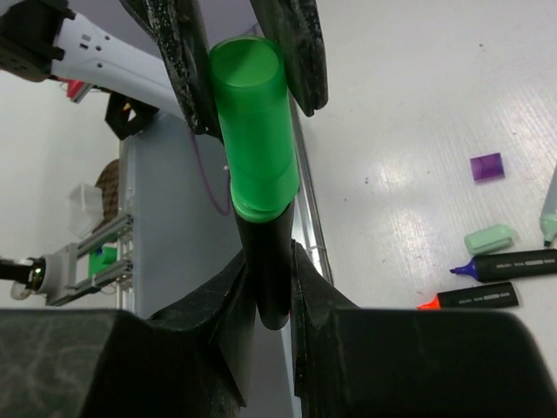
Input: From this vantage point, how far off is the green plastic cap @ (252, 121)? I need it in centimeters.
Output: Roughly 6.4 cm from the viewpoint.
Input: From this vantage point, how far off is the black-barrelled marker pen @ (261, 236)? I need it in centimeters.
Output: Roughly 9.0 cm from the viewpoint.
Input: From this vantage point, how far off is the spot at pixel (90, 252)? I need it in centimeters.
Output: Roughly 95.0 cm from the viewpoint.
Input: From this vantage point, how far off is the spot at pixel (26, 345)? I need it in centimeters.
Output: Roughly 3.2 cm from the viewpoint.
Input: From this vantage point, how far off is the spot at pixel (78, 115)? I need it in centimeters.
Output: Roughly 240.8 cm from the viewpoint.
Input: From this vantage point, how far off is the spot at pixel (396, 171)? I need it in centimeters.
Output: Roughly 45.6 cm from the viewpoint.
